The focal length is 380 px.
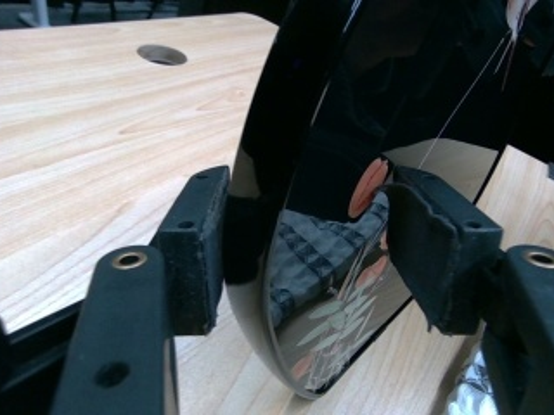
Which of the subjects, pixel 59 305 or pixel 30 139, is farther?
pixel 30 139

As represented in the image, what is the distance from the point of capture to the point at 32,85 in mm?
287

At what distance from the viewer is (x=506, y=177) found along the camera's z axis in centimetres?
38.6

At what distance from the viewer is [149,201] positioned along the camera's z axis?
0.229 meters

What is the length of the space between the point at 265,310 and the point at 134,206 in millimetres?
162

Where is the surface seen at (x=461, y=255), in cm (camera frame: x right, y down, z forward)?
(3.5, 0.9, 7.1)

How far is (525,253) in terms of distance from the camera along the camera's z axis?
0.068 metres

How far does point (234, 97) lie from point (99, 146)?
145 millimetres

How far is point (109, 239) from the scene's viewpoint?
20.1cm

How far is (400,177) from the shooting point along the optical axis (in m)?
0.097

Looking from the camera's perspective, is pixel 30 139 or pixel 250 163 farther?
pixel 30 139

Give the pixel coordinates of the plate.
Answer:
(334, 130)

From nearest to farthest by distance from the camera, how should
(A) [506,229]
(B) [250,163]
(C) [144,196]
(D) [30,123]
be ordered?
(B) [250,163], (C) [144,196], (D) [30,123], (A) [506,229]

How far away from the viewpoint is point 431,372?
0.189m

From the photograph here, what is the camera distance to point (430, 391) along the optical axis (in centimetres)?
18.1

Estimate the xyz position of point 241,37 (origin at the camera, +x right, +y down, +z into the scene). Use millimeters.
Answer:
(-46, -225, 495)

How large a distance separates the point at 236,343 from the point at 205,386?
0.079ft

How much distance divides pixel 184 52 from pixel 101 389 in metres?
0.416
